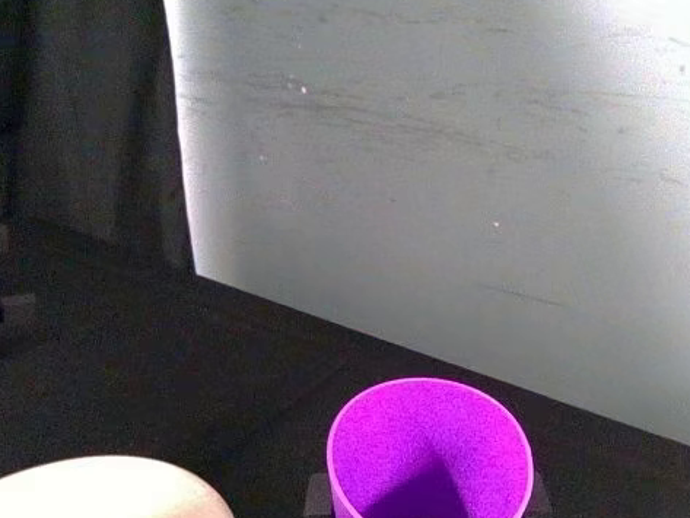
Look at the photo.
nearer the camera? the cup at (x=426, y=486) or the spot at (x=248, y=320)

The cup at (x=426, y=486)

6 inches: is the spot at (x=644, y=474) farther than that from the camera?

Yes

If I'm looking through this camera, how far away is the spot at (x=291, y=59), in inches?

33.7 inches

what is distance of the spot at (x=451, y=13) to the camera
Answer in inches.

27.6 inches

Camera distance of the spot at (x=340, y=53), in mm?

805 millimetres

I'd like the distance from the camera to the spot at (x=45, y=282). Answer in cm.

63.0 centimetres

